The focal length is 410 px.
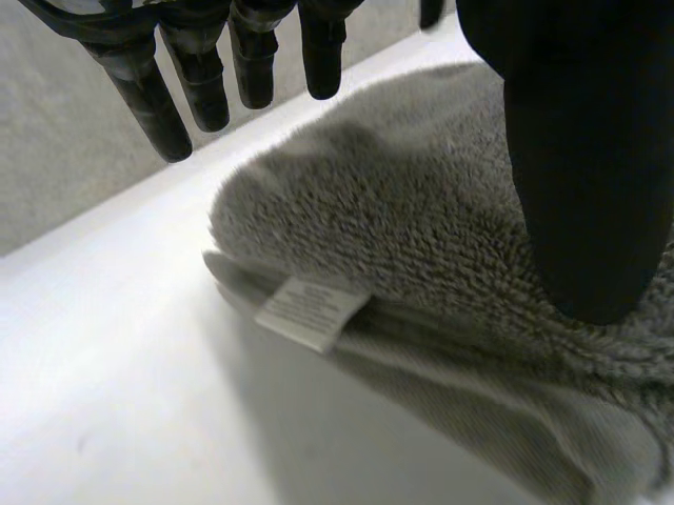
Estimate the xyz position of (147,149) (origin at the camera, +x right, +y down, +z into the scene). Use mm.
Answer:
(-281, -157, 608)

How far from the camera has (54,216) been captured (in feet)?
1.903

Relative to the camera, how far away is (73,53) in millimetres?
545

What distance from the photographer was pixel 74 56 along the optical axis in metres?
0.547

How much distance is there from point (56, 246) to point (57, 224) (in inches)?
1.64

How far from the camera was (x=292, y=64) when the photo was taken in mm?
659

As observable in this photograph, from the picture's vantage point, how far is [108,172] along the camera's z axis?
0.594 metres

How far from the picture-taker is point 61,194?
1.895 feet

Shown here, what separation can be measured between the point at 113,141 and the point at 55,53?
0.124 m

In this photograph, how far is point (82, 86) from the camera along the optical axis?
1.832 ft

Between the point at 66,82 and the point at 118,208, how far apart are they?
0.177 m

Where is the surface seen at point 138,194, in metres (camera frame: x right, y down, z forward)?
(-0.294, -0.091, 0.607)

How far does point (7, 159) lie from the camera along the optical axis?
0.545 meters

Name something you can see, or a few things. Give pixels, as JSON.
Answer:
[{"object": "towel", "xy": [422, 243]}, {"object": "white label", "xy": [312, 311]}]

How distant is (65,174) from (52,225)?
0.076m
